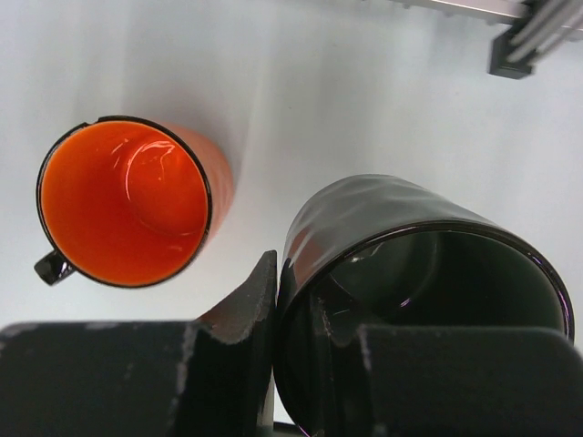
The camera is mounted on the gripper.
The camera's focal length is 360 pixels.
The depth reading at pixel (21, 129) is 0.251 m.
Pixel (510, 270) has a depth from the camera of 0.132 m.
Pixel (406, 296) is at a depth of 0.184 m.
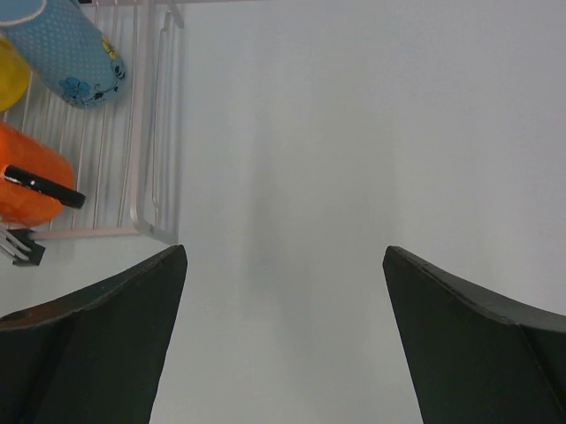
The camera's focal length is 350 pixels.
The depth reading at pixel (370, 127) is 0.402 m.
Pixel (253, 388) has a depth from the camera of 0.339 m.
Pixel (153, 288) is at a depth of 0.115 m.
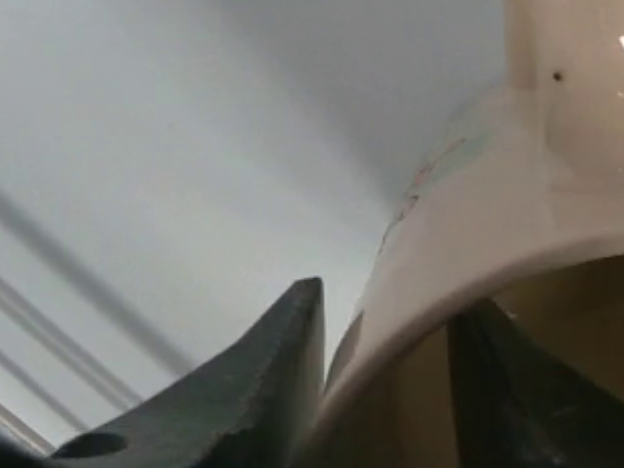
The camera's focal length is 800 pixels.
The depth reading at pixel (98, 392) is 0.258 m.
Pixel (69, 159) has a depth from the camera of 0.230 m.
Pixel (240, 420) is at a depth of 0.084 m.
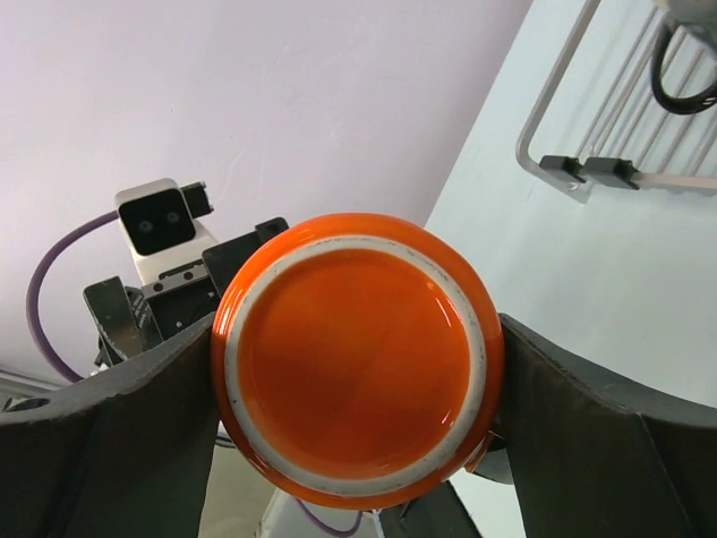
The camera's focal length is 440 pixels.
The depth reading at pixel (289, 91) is 0.726 m.
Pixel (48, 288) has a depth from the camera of 0.709 m.
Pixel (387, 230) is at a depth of 0.117 m.
